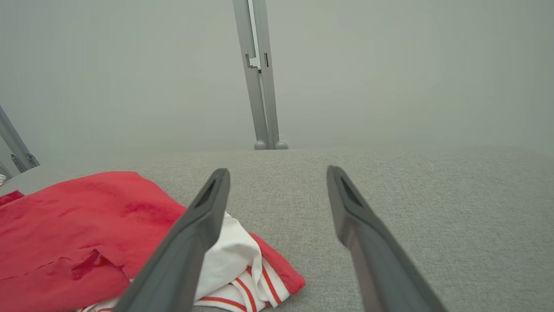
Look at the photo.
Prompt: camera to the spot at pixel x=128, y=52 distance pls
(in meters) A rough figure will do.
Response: 0.69

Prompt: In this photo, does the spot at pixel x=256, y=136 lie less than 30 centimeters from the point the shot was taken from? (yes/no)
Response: No

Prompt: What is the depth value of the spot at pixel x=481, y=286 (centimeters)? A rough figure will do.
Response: 21

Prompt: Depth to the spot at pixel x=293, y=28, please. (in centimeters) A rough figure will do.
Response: 60

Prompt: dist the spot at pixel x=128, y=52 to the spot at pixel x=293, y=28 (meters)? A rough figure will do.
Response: 0.48

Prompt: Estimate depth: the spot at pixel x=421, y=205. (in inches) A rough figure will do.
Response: 12

